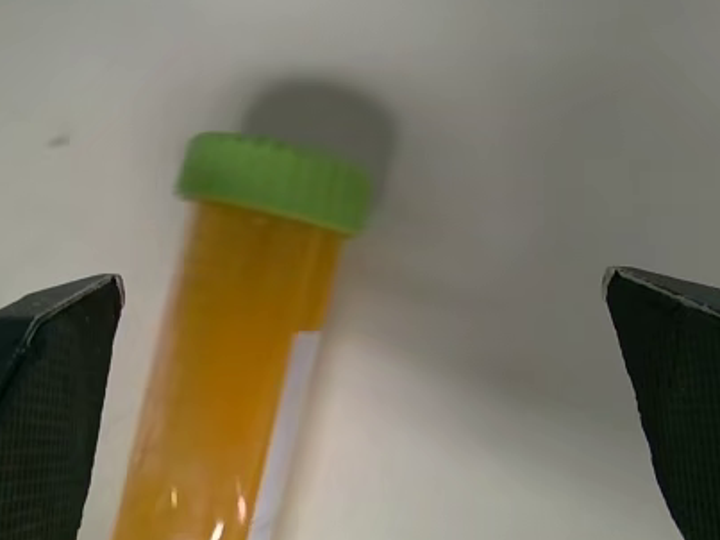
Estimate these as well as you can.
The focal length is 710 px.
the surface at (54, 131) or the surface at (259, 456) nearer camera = surface at (259, 456)
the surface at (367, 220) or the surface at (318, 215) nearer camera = surface at (318, 215)
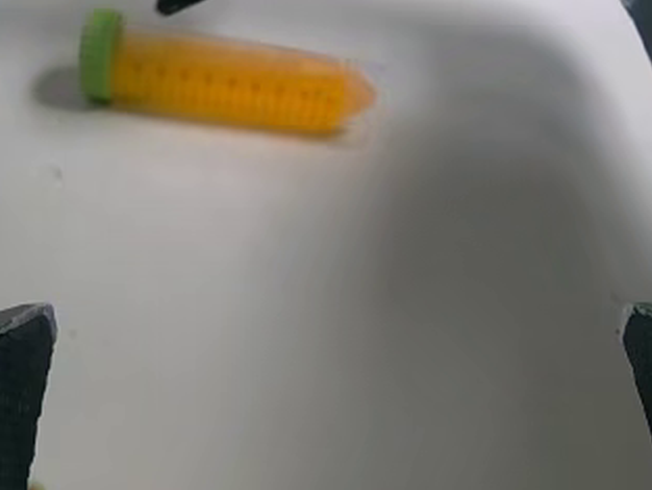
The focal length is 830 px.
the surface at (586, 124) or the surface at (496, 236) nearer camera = surface at (496, 236)
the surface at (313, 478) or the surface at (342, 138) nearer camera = surface at (313, 478)
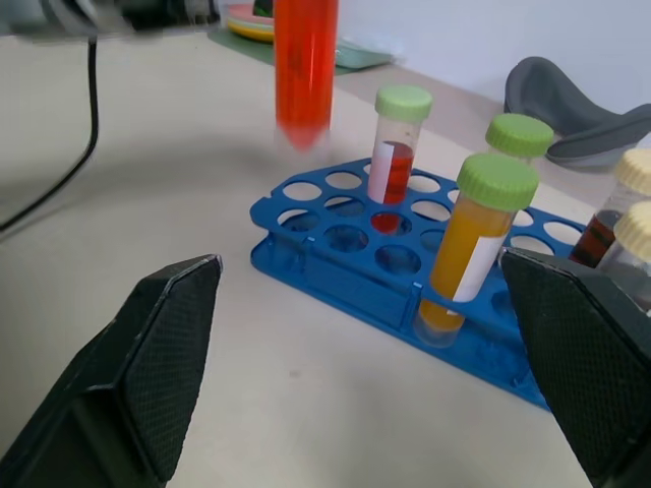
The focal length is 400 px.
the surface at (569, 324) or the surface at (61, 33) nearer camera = surface at (569, 324)
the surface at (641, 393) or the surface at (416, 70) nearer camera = surface at (641, 393)
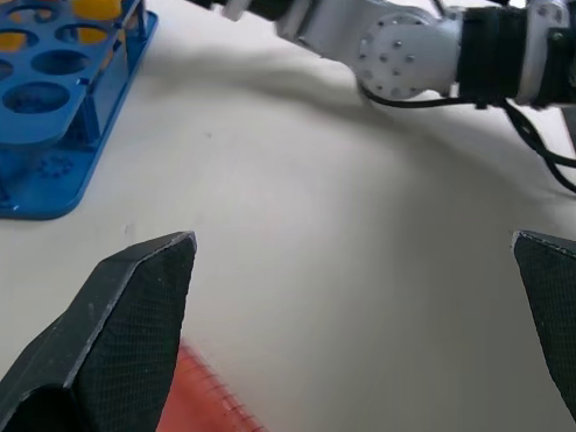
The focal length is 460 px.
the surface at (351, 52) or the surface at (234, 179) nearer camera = surface at (234, 179)
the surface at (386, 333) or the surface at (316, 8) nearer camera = surface at (386, 333)
